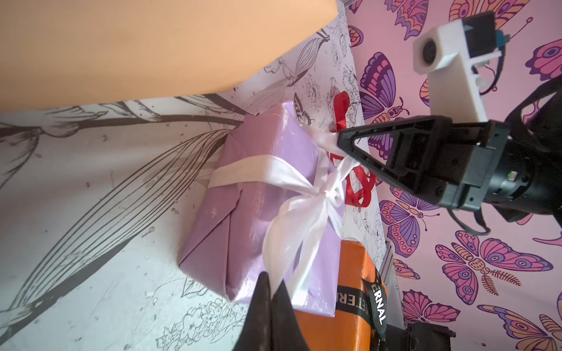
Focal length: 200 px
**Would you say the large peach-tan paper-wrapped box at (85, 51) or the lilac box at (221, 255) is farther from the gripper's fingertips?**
The large peach-tan paper-wrapped box.

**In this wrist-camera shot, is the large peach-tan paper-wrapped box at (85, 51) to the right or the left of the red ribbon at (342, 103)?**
Left.

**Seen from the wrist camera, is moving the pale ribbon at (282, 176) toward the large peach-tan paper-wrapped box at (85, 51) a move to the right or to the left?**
Left.

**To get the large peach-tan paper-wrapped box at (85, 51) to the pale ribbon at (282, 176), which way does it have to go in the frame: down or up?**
Down.

